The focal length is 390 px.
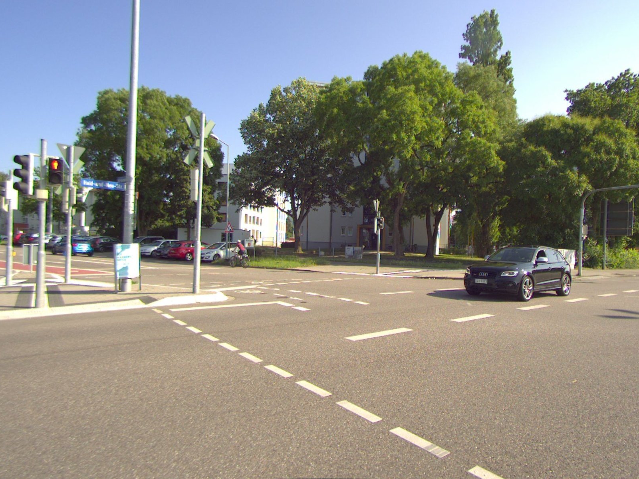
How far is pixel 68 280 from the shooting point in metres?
13.4

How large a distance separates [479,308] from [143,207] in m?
53.7

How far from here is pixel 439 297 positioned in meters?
11.2

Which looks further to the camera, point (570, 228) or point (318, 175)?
point (318, 175)

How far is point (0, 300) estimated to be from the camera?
8980 millimetres

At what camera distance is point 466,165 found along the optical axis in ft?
114

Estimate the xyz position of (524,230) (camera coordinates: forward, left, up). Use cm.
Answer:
(3011, -1589, 64)

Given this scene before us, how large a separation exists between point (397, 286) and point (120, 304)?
8.85 m

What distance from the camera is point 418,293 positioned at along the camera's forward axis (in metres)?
12.2

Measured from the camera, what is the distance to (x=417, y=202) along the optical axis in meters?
35.1

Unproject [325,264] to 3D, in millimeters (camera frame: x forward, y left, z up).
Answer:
(26222, -389, -1626)

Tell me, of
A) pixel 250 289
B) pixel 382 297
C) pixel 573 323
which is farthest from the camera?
pixel 250 289

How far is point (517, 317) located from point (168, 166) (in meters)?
57.0

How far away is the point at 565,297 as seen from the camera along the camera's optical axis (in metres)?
12.0

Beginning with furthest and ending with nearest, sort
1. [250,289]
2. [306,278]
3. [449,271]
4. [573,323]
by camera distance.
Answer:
1. [449,271]
2. [306,278]
3. [250,289]
4. [573,323]

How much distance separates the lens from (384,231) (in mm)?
56106

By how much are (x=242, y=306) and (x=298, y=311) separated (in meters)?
1.35

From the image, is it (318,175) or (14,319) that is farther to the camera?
(318,175)

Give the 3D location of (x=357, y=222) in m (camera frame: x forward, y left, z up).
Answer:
(53.80, -5.18, 2.22)

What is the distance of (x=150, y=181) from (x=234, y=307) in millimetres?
55437

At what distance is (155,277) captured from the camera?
15225 millimetres

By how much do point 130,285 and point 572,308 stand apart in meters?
11.9

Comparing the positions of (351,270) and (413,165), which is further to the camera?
(413,165)
